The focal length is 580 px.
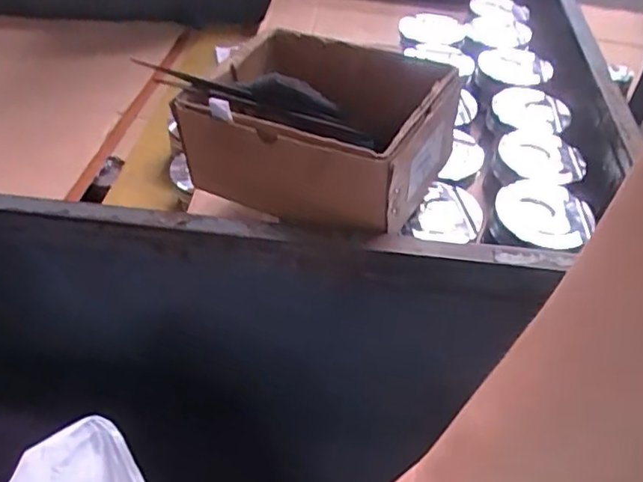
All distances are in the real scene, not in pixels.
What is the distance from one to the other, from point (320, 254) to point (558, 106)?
32.1 cm

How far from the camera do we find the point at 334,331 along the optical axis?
511 millimetres

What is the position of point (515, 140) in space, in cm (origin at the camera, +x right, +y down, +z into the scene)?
(19.5, -10.1, 59.8)

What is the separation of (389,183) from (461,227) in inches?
4.91

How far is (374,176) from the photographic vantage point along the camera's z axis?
41.1 centimetres

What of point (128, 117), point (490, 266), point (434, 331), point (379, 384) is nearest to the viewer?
point (490, 266)

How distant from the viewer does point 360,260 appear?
1.430 feet

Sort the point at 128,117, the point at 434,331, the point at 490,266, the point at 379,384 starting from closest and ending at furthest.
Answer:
the point at 490,266
the point at 434,331
the point at 379,384
the point at 128,117

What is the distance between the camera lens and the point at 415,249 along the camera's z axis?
16.81 inches

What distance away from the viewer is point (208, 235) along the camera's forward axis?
43.8 cm

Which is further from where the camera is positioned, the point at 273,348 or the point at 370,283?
the point at 273,348

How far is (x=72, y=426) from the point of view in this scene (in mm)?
288

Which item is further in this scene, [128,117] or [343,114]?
[128,117]

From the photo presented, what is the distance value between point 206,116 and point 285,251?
0.407ft

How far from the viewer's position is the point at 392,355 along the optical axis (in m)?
0.513

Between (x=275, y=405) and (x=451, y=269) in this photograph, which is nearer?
(x=451, y=269)

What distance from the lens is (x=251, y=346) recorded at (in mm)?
549

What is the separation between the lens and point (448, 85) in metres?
0.454

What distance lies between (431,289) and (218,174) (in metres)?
0.204

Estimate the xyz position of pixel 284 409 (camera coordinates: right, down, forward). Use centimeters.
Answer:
(-3.7, 16.7, 58.0)

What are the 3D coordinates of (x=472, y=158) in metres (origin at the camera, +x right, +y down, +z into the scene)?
(0.158, -0.087, 0.623)

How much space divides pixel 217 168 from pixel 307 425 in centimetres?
26.8

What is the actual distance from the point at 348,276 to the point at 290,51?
0.229 metres
